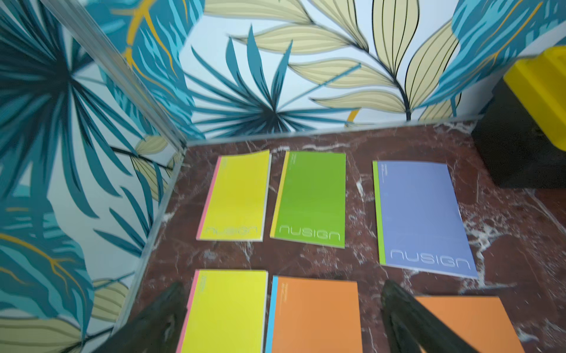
For the fingertips to be even with the yellow notebook seen at x=233, y=218, the arm must advance 29 centimetres.
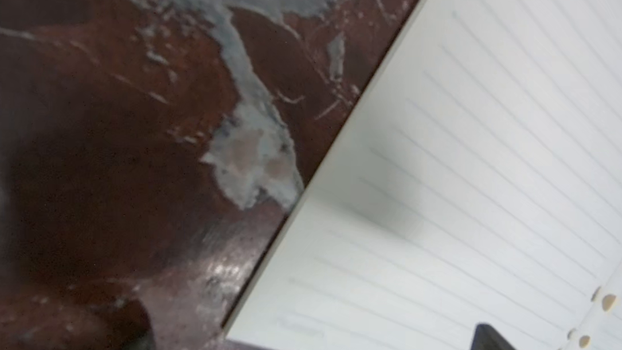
For the fingertips to be even with the notebook seen at x=602, y=77, the arm must advance 6 centimetres.
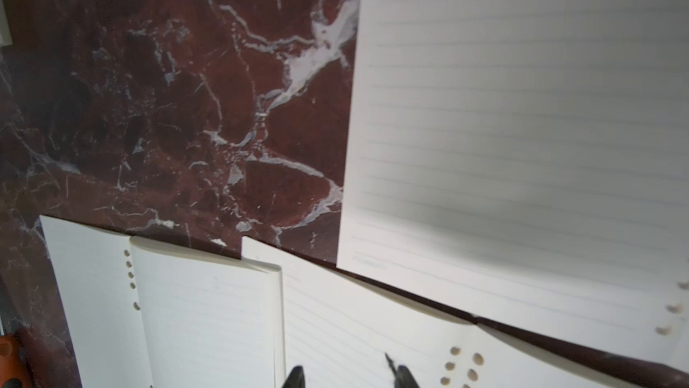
For the fingertips to be even with the lined sheet seen at x=549, y=131, the arm must advance 5 centimetres.
